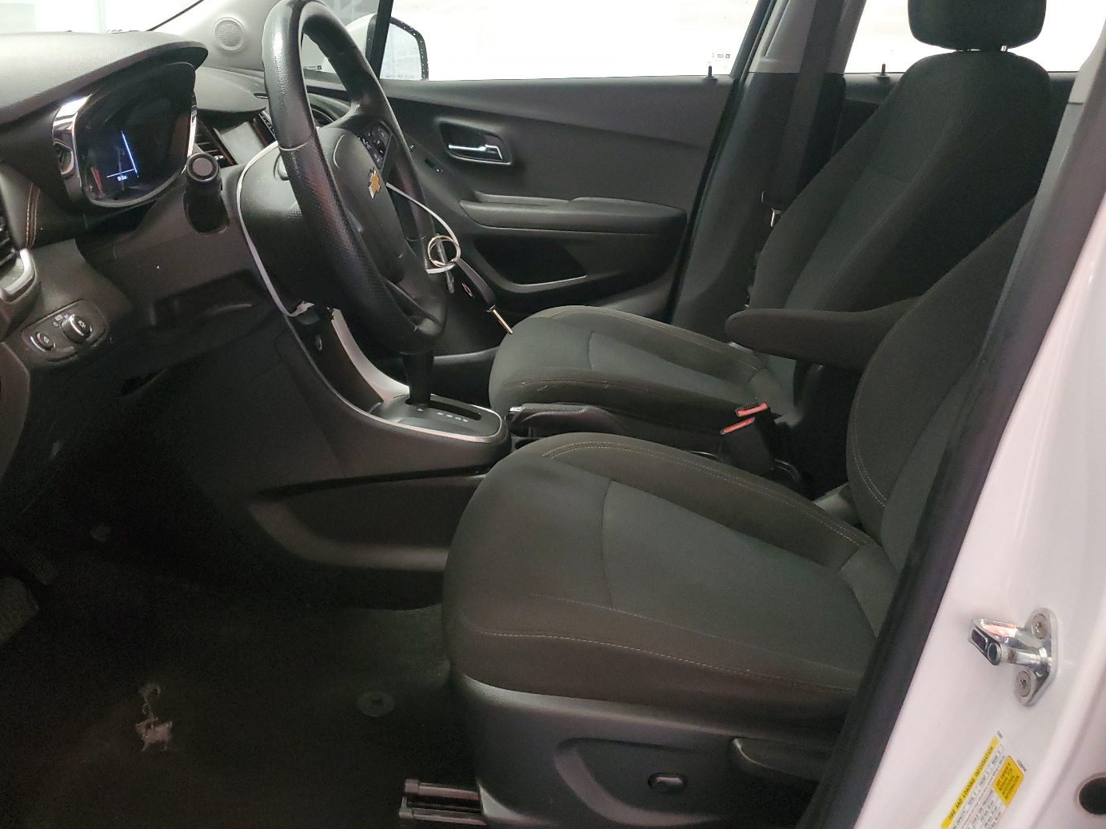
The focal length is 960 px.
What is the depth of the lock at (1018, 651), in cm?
56.3
